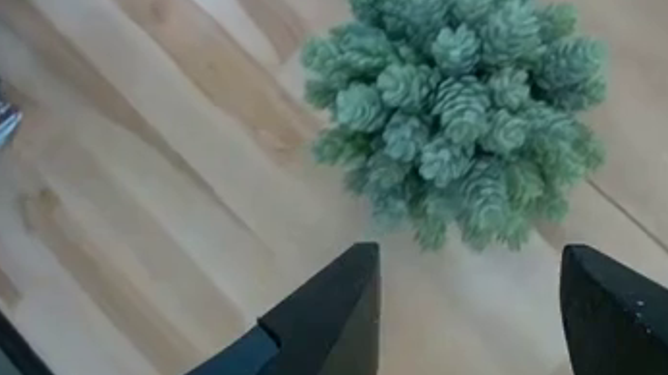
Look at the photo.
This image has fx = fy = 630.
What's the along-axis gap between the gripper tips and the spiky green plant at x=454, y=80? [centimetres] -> Approximately 17.3 cm.
